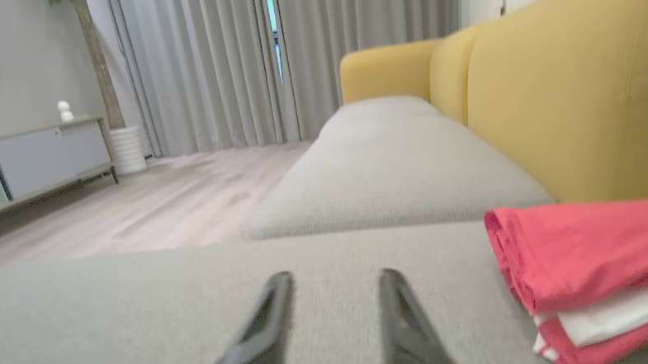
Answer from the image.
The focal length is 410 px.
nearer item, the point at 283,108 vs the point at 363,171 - The point at 363,171.
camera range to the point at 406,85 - 9 feet.
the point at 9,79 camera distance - 9 feet.
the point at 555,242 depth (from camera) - 1 foot.
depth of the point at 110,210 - 8 feet.
